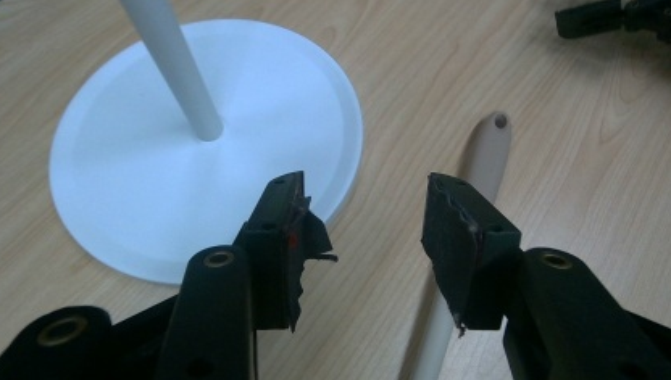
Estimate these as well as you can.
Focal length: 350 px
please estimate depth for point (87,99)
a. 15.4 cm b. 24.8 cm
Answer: b.
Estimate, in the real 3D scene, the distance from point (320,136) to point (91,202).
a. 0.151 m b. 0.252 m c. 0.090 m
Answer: a.
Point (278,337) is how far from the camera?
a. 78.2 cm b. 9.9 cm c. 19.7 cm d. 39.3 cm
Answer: c.
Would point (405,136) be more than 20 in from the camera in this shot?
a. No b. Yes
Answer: a.
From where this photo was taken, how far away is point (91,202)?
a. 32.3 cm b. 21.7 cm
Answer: b.
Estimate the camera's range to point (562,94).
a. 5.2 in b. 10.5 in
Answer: b.
